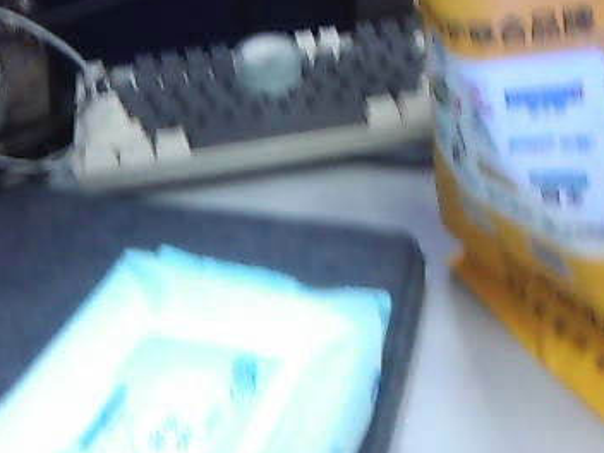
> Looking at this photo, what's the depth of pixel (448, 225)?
0.404 m
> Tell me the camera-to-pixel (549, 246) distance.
0.297 m
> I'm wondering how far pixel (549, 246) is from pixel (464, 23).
0.104 m
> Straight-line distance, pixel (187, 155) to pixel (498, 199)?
0.254 m
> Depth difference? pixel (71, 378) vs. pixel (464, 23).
0.046 m
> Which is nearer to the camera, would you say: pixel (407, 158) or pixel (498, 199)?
Pixel (498, 199)
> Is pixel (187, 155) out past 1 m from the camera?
No
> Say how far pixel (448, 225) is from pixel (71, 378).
0.210 m
